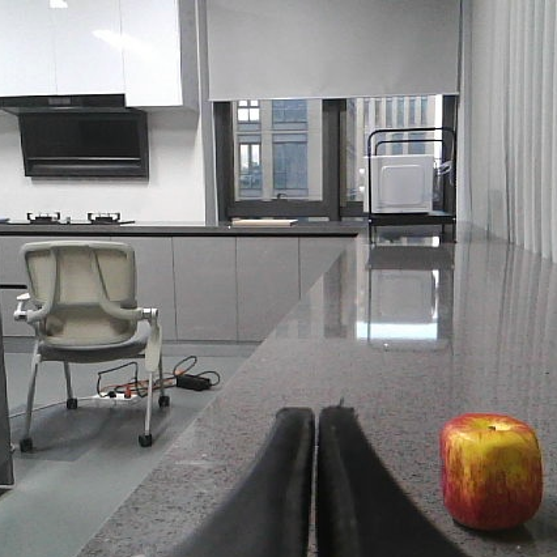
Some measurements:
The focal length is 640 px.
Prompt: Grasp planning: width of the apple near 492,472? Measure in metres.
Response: Roughly 0.062 metres

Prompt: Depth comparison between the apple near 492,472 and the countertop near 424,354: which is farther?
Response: The countertop

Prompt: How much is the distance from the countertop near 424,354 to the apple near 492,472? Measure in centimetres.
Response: Roughly 47.4 centimetres

